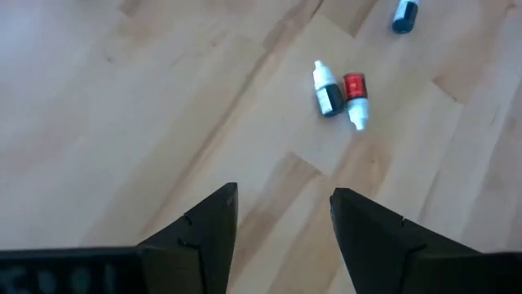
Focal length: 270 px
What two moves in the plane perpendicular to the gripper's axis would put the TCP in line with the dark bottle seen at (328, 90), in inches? right by 1.8 inches, then up by 1.0 inches
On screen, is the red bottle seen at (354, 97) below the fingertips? no
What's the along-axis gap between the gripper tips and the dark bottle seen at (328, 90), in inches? ~5.5 inches
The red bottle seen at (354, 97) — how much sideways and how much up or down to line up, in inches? right by 2.8 inches, then up by 0.8 inches
